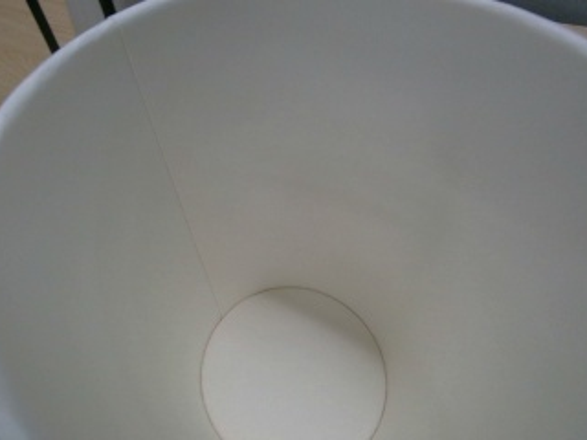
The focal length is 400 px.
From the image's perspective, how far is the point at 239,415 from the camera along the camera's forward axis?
0.118 meters

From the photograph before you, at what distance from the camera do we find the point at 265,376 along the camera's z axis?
126 millimetres

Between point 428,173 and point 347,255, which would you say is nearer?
point 428,173

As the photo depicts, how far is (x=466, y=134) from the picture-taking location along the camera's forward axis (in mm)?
80

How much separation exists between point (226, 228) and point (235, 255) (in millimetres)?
15

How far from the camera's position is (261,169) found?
0.098 m

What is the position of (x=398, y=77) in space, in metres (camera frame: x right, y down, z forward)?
(0.020, -0.028, 0.080)

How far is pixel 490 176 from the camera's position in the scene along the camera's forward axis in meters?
0.081

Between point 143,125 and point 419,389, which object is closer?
point 143,125

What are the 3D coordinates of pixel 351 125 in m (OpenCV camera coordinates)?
(0.013, -0.021, 0.089)

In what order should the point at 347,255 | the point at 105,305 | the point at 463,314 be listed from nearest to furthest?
the point at 105,305
the point at 463,314
the point at 347,255

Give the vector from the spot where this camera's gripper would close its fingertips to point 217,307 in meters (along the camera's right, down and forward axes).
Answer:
(-0.025, 0.022, 0.017)

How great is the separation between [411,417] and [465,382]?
0.021 m

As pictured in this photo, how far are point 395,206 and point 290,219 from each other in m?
0.030

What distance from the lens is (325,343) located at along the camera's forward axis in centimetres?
13.4

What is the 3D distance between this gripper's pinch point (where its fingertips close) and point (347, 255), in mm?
19

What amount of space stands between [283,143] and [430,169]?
0.033 metres

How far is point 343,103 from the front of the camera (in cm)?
8.6

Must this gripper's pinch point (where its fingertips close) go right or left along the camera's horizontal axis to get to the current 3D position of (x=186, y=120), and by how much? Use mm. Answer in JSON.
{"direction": "left", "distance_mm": 22}

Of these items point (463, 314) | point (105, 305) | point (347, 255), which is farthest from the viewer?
point (347, 255)

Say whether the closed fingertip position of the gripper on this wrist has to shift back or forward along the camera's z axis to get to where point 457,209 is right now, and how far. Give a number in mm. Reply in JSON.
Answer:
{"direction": "back", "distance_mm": 23}

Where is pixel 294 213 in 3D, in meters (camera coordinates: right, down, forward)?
(0.000, -0.002, 0.112)

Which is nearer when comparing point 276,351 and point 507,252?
point 507,252

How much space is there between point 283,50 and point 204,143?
26 mm

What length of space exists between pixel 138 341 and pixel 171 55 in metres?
0.060

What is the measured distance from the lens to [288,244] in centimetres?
12.5

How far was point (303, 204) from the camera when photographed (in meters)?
0.108
